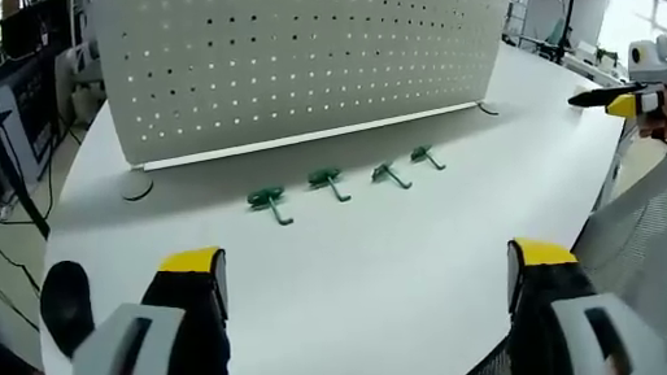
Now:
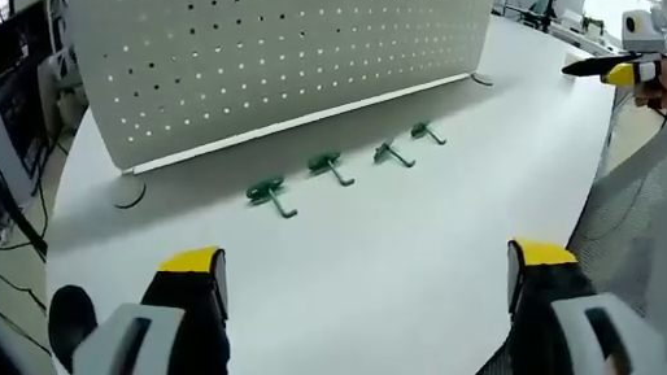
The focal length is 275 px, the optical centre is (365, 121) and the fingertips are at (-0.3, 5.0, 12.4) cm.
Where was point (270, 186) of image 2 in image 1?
[271, 195]
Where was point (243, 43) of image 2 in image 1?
[256, 59]
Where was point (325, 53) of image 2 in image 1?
[333, 75]
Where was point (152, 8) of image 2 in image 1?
[174, 18]
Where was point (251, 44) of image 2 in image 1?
[263, 61]
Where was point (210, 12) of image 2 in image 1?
[228, 28]
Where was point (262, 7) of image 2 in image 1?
[277, 26]
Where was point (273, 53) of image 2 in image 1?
[284, 71]
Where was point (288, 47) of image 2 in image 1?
[299, 66]
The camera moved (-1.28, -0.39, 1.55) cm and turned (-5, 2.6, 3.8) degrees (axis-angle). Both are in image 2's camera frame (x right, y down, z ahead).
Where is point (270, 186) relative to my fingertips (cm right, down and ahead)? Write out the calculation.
Same point in image 1: (271, 195)
Lens distortion: small
With the camera's turn undone = (271, 195) rotated by (5, -2.6, -3.8) degrees = (263, 177)
Shift in y = 177 - 186 = -9 px, too small to triangulate
Depth ≈ 26.5 cm
Right of the camera ≈ -9.7 cm
Down from the camera ≈ 6.6 cm
Offset = (right, down, depth) - fingertips = (-9.7, 6.6, 26.5) - (-0.3, 5.0, 12.4) = (-9.4, 1.6, 14.1) cm
Is that point where the fingertips would close? no
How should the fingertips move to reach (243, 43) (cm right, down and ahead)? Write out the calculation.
Same point in image 1: (256, 59)
Lens distortion: too large to triangulate
Depth ≈ 27.4 cm
Right of the camera ≈ -13.5 cm
Down from the camera ≈ -8.6 cm
Offset = (right, down, depth) - fingertips = (-13.5, -8.6, 27.4) - (-0.3, 5.0, 12.4) = (-13.2, -13.6, 15.0) cm
Is that point where the fingertips would close? no
